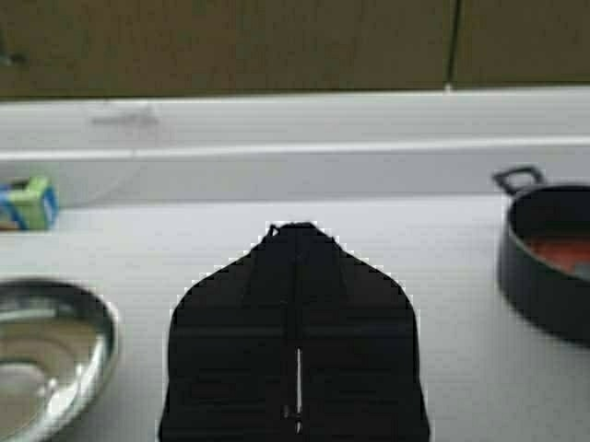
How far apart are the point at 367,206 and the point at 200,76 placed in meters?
0.41

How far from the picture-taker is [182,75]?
22.62 inches

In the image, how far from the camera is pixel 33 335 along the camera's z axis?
26.38 inches

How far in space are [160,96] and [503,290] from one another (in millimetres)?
471

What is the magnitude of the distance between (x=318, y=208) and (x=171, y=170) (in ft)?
0.74

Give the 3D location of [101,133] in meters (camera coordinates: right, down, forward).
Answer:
(-0.316, -0.101, 0.848)

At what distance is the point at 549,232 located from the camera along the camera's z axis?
81.9 centimetres

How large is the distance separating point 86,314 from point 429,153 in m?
0.50

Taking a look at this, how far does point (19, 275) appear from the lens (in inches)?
31.08

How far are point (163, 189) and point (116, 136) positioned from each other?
103 mm

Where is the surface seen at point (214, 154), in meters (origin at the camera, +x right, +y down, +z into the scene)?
(-0.154, -0.072, 0.853)

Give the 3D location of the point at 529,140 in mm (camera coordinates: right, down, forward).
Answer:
(293, -89, 829)

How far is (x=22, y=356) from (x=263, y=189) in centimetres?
38.7

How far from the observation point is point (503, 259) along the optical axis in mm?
740

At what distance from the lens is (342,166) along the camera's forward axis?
85.6cm

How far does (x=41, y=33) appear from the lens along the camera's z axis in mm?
548

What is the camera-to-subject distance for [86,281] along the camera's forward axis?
777mm

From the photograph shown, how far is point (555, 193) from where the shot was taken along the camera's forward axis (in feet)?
2.64
